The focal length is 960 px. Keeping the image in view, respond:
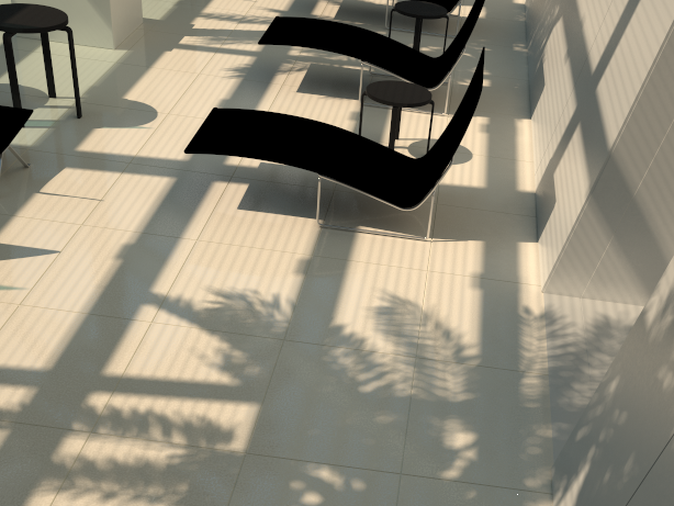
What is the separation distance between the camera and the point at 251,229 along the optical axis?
23.8 ft

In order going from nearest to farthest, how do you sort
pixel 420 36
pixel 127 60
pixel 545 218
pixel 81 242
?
pixel 81 242
pixel 545 218
pixel 127 60
pixel 420 36

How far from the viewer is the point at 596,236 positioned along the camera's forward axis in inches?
256

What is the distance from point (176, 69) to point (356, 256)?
4.00 metres

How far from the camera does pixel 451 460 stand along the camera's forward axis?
197 inches

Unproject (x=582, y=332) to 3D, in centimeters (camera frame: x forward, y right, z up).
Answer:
(630, 161, -50)

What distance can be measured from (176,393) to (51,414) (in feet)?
2.21

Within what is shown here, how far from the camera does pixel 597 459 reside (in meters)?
4.33

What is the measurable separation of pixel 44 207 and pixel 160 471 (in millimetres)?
3116

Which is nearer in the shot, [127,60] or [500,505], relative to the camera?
[500,505]

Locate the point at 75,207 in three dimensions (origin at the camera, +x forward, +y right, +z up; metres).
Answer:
(7.35, -1.89, 0.30)

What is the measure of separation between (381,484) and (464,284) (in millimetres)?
2272

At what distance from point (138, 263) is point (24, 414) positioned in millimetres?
1748

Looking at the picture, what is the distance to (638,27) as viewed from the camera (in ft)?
21.9

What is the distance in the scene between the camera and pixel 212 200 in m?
7.64

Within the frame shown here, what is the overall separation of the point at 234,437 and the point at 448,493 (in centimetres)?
119

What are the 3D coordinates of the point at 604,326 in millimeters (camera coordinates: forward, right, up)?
(6384, 1783, -472)

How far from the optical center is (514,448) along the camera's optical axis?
514cm

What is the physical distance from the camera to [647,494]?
3.62 meters

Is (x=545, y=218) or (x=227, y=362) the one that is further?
(x=545, y=218)

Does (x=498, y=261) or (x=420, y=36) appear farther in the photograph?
(x=420, y=36)

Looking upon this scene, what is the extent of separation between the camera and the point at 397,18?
1250 cm

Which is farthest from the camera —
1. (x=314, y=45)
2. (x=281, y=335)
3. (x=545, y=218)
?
(x=314, y=45)
